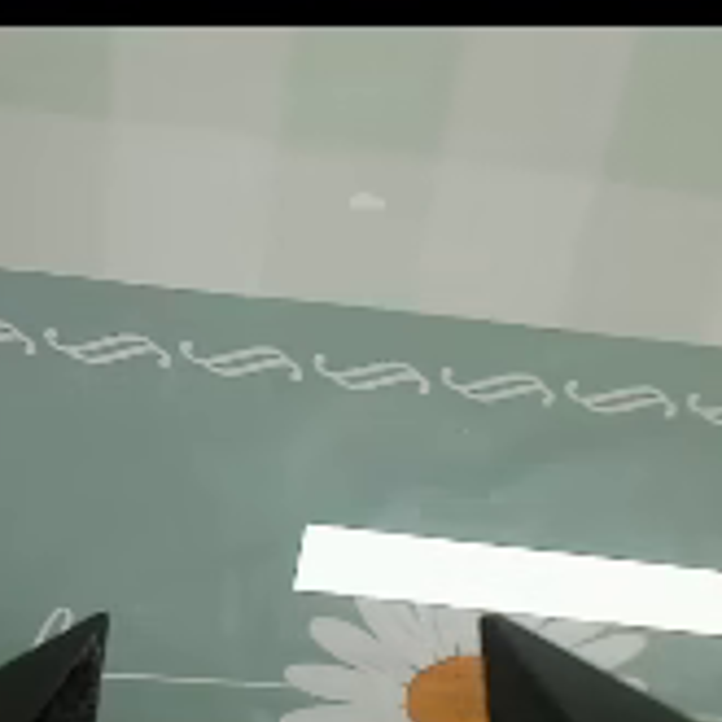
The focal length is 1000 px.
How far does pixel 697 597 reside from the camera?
324mm

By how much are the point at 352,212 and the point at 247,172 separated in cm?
2.8

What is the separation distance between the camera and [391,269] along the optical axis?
0.27m

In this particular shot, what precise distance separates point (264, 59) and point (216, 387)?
8.7cm

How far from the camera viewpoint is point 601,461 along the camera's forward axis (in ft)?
0.98

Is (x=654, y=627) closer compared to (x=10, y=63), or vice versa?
(x=10, y=63)

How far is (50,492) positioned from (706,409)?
0.19 metres

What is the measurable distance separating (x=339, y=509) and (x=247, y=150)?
10.8cm

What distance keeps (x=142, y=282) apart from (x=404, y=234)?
6.9 cm

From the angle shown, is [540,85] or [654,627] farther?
[654,627]

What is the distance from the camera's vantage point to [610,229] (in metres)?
0.27

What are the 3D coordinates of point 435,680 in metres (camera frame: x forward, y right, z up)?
(0.328, 0.025, -0.106)

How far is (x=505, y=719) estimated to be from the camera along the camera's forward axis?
0.18 m

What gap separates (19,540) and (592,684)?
19.0 cm

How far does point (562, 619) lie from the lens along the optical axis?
0.32 meters

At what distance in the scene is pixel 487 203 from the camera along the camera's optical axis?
26.4cm

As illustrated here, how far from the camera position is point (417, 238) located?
265 mm

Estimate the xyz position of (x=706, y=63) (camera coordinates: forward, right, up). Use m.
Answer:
(0.256, 0.082, 0.071)

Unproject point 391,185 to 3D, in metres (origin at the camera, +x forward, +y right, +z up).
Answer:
(0.259, 0.007, 0.044)

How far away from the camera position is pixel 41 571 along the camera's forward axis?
11.56 inches
